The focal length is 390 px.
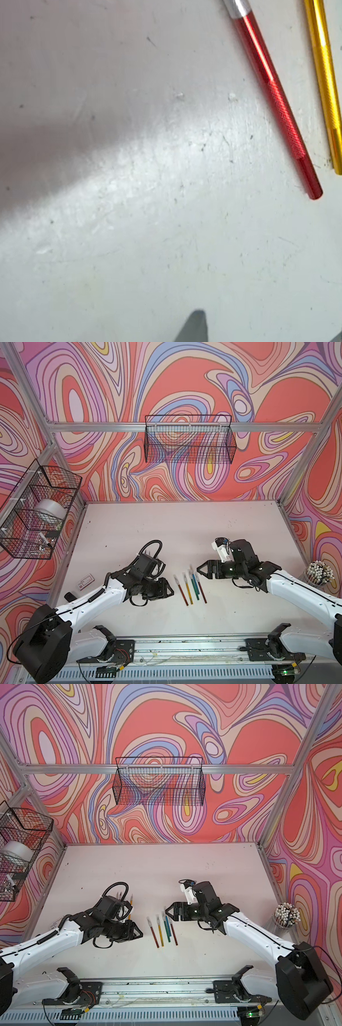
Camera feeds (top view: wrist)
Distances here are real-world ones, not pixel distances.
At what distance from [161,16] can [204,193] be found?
0.065 m

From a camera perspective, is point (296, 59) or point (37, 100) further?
point (296, 59)

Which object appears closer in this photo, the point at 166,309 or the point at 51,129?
the point at 51,129

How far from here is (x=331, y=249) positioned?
0.206m

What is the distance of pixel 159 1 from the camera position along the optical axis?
0.125 meters

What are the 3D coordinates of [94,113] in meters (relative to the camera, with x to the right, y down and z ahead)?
(-0.022, -0.017, 0.130)

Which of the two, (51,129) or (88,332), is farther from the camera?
(88,332)

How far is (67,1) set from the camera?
11.6 centimetres

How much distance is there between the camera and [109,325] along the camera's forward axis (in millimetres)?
160

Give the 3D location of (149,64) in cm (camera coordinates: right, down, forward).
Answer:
(-0.6, -3.3, 13.1)

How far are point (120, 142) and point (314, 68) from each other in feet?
0.287

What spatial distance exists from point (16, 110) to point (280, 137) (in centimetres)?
9.9

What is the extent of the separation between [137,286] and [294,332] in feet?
0.339

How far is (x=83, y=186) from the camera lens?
0.137 m

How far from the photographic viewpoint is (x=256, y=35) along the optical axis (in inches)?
5.32

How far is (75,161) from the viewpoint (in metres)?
0.133

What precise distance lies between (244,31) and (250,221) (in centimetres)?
7.9

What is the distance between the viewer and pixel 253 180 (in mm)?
166

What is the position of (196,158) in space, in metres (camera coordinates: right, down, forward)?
(0.011, -0.005, 0.151)

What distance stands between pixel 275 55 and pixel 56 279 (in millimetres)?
106

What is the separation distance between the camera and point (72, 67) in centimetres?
12.3
